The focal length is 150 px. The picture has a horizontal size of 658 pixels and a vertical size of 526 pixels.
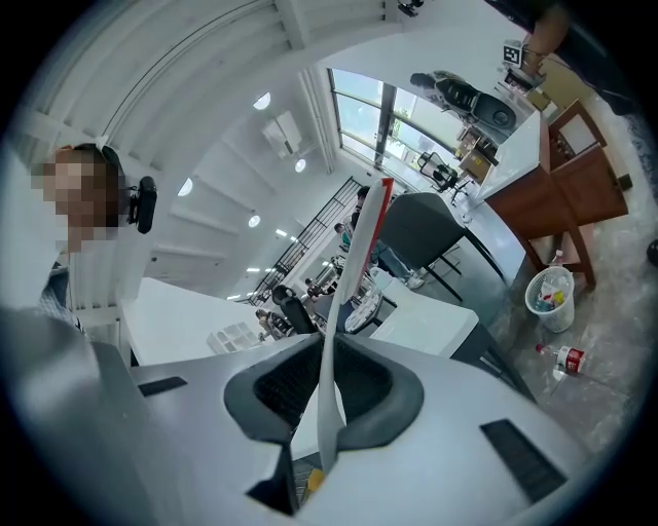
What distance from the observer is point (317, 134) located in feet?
14.199

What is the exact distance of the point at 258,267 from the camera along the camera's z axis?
665.4 cm

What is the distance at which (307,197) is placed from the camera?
21.389ft

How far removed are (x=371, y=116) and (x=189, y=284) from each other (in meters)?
8.112

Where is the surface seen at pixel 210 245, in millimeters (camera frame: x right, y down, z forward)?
(-4278, -504, 4764)

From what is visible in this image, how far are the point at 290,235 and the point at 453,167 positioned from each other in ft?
20.093

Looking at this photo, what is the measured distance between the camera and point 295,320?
111.5 cm

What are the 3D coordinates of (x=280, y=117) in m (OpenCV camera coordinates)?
(-1.386, -3.939, 3.335)

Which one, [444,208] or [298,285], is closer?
[444,208]

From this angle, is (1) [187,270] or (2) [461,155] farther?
(1) [187,270]

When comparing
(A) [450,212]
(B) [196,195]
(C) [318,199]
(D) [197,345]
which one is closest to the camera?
(A) [450,212]

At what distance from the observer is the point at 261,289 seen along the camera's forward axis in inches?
252.47

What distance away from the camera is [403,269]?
5.976 feet

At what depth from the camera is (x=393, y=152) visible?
374.5 cm

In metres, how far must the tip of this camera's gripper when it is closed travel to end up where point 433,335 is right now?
0.400

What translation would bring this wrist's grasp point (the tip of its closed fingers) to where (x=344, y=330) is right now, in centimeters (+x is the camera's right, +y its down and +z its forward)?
(13.7, 57.0, 118.2)

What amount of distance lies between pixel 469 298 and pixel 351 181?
6.302 meters

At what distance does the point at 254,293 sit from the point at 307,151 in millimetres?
6289

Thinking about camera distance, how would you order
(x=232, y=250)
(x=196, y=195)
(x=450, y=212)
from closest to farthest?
1. (x=450, y=212)
2. (x=196, y=195)
3. (x=232, y=250)

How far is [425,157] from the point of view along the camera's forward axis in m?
2.575

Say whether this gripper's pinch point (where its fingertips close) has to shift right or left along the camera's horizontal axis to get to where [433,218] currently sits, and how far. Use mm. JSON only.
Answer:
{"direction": "right", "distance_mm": 551}

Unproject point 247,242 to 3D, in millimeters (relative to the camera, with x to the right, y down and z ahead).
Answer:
(-3320, -649, 5811)

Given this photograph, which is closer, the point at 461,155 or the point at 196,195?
the point at 461,155

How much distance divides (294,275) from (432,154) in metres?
5.772

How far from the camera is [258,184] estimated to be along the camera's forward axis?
4779mm

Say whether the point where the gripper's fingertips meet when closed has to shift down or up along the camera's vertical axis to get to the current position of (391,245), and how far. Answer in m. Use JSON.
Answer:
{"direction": "up", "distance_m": 0.140}

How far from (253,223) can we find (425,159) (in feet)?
19.093
